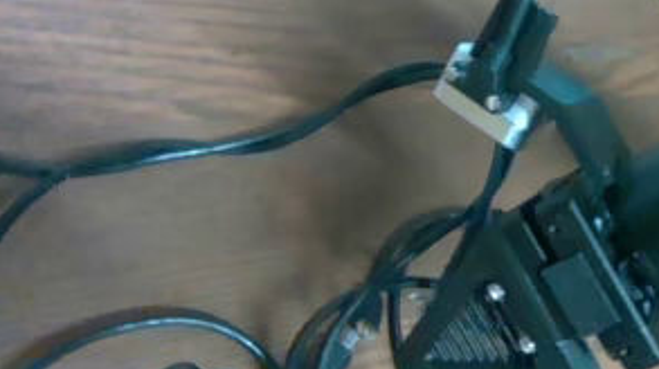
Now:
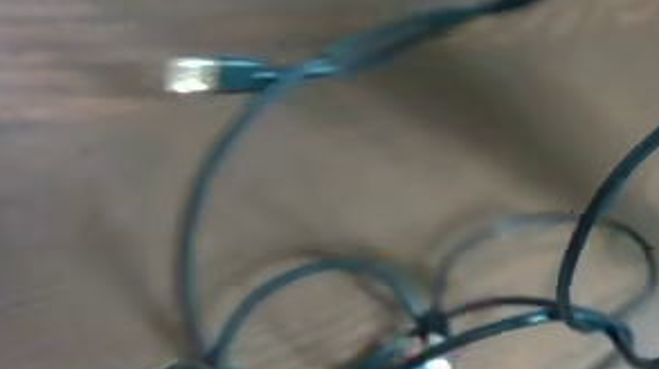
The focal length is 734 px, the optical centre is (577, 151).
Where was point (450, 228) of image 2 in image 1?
hidden
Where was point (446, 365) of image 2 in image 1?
out of view
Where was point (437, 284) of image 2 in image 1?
hidden
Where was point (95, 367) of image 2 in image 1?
[258, 334]
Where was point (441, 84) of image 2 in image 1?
hidden
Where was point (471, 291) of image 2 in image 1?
hidden
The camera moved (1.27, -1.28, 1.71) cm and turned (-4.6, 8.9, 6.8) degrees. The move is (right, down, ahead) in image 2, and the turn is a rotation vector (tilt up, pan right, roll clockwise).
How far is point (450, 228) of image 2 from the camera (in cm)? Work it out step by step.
Same point in image 1: hidden, so can't triangulate
Depth ≈ 50.2 cm
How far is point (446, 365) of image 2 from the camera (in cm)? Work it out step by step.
Same point in image 1: out of view, so can't triangulate
Depth ≈ 44.7 cm
